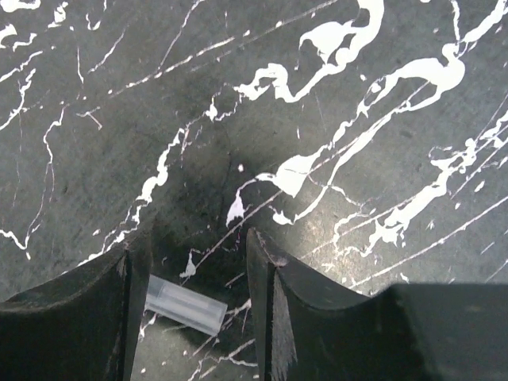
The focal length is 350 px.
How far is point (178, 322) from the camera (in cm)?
15.7
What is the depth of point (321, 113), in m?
0.151
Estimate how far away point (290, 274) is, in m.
0.091
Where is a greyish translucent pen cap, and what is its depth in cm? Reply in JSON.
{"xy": [181, 305], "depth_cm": 15.1}
